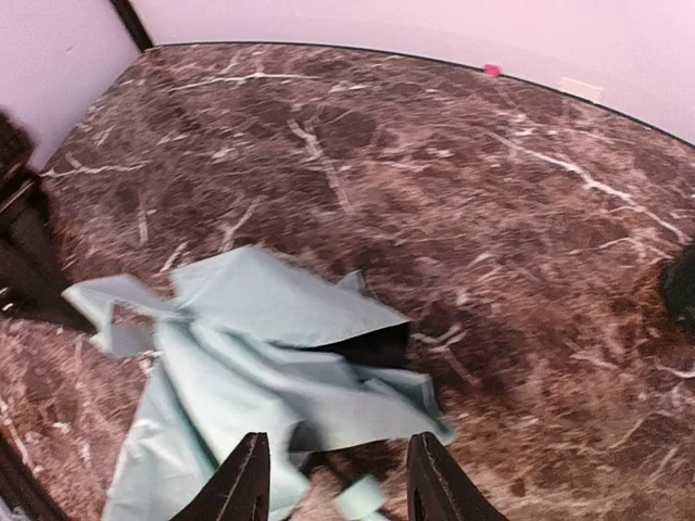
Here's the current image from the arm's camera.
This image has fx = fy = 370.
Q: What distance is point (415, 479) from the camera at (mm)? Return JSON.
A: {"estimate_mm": 87}
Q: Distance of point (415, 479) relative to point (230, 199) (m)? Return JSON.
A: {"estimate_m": 0.363}
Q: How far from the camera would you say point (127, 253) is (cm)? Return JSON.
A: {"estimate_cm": 39.1}
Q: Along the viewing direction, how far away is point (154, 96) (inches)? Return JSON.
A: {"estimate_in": 21.0}
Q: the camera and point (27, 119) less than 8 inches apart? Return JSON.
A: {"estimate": false}
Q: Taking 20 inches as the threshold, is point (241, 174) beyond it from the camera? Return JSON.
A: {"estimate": false}
